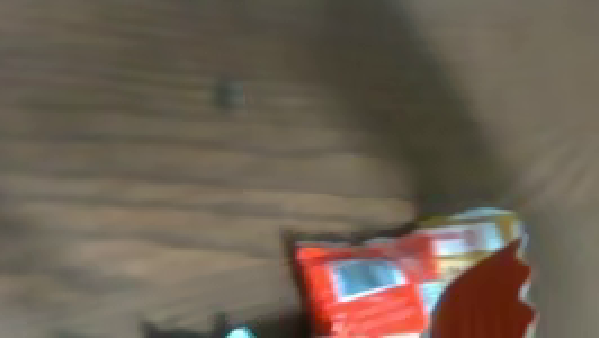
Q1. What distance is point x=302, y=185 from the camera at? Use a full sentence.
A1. Looking through the camera, point x=302, y=185 is about 15.4 inches away.

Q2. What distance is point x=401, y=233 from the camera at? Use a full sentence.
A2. Looking through the camera, point x=401, y=233 is about 17.6 inches away.

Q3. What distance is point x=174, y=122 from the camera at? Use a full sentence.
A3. Looking through the camera, point x=174, y=122 is about 13.4 inches away.

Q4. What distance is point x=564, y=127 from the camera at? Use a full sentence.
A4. Looking through the camera, point x=564, y=127 is about 24.9 inches away.

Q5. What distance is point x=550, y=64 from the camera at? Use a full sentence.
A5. Looking through the camera, point x=550, y=64 is about 24.7 inches away.

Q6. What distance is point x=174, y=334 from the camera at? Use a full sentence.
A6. Looking through the camera, point x=174, y=334 is about 12.7 inches away.

